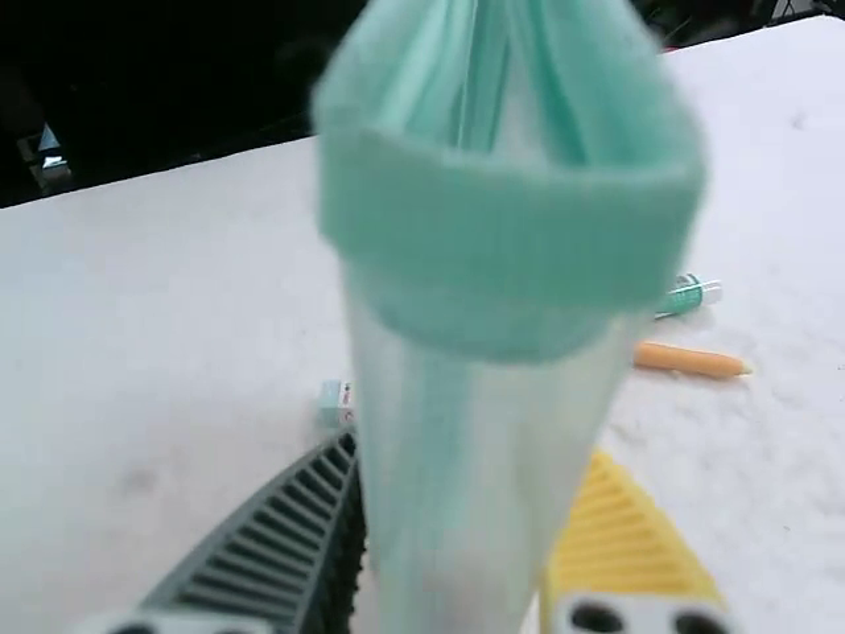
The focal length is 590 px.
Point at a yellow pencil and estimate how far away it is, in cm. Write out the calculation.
Position in the image: (652, 355)
Endpoints: (635, 353), (750, 369)
Size in the image = sqrt((750 - 635)**2 + (369 - 353)**2) = 116 px
Real size ~ 5.7 cm
Distance from the camera = focal length * real size / size in the image = 590 * 5.7 / 116 = 29.0 cm
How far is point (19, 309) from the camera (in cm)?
35.2
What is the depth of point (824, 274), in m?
0.35
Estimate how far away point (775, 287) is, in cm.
34.1
